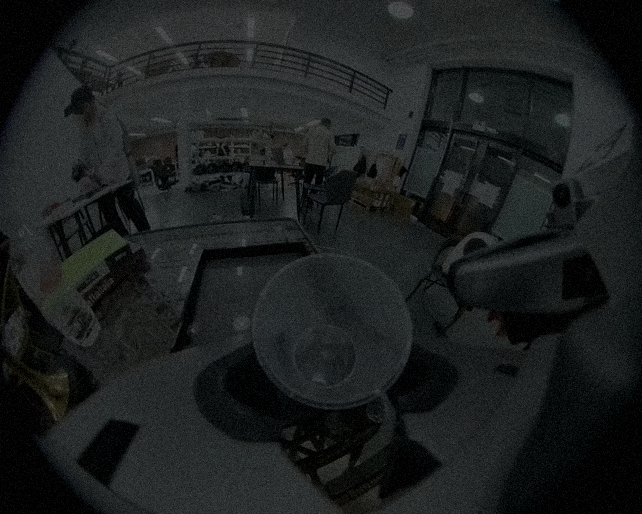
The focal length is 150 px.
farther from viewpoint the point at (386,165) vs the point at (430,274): The point at (386,165).
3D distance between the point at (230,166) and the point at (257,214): 7.1 ft.
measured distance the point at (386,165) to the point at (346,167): 5.3 ft.
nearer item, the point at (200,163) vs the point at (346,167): The point at (200,163).
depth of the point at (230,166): 9.6 ft.
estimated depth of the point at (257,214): 6.6 ft.
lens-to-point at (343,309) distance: 0.3 ft.
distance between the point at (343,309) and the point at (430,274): 3.8 ft.
